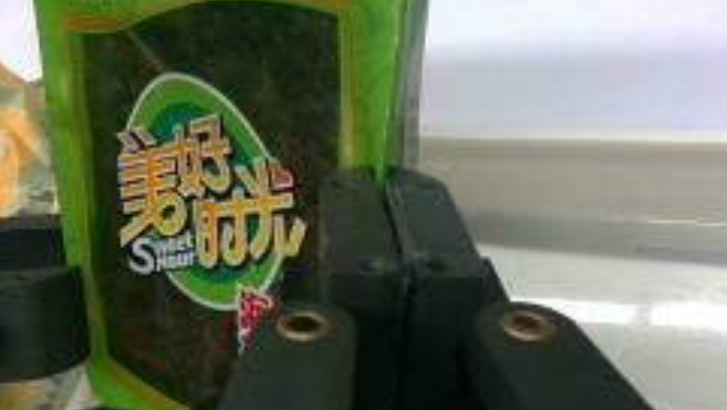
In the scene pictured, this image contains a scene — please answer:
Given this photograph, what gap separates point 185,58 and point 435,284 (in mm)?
76

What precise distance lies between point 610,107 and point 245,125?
5.60 inches

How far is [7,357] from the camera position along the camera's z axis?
0.133 m

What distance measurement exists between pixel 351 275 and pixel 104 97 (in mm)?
93

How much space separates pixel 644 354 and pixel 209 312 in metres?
0.111

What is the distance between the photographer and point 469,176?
19.8 centimetres

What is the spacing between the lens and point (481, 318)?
0.239 ft

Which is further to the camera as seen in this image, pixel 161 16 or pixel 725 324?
pixel 725 324

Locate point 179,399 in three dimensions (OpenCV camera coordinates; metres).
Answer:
(-0.041, 0.044, 0.146)

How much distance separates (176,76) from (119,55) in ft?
0.059

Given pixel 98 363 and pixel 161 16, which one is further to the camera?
pixel 98 363

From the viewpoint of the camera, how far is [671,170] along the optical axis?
6.71 inches

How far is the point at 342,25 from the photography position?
10.7cm

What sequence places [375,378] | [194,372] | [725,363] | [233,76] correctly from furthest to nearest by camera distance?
[725,363] > [194,372] > [233,76] > [375,378]

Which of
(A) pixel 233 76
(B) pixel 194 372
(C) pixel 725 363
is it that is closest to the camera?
(A) pixel 233 76

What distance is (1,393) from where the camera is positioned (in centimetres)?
22.0

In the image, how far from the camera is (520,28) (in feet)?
0.826

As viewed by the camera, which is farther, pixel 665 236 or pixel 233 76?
pixel 665 236

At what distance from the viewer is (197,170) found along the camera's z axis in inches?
5.08

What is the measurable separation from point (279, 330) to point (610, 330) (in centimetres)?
13.5

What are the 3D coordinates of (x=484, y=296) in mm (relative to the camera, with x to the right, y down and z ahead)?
(14, 10, 76)

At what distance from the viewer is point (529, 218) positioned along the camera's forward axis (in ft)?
0.646

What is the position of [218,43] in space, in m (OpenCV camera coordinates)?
(-0.027, -0.030, 0.120)
